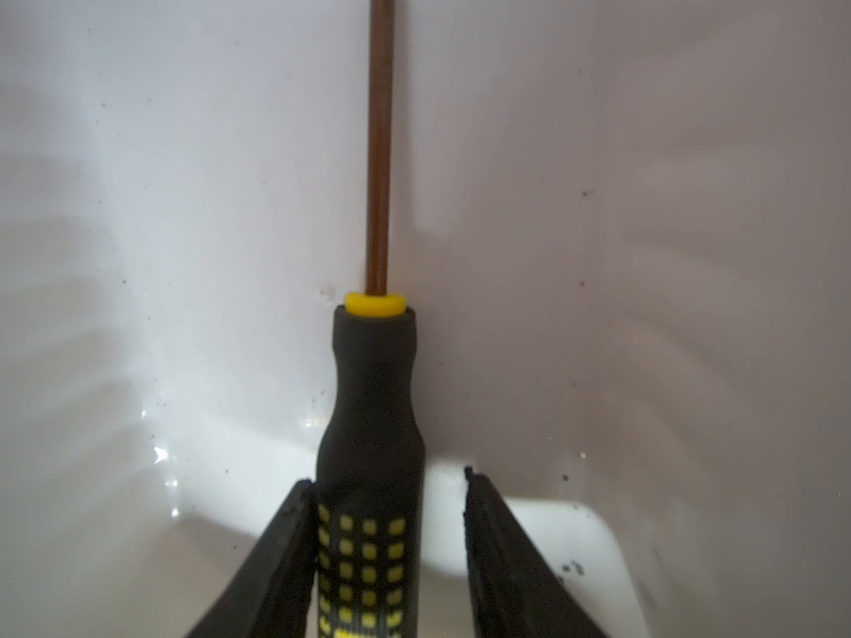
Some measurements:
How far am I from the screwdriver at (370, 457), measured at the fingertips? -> 1.9 centimetres.
